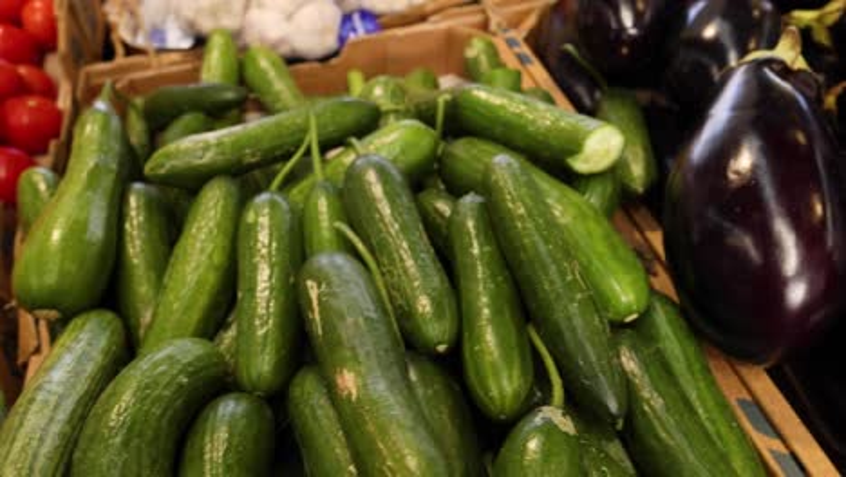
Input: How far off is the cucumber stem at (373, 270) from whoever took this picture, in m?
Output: Roughly 0.52 m
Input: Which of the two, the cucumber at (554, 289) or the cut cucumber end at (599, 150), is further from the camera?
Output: The cut cucumber end
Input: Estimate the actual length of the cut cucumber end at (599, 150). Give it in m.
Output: Roughly 0.03 m
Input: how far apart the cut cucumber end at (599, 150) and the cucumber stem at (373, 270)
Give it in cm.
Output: Roughly 16 cm
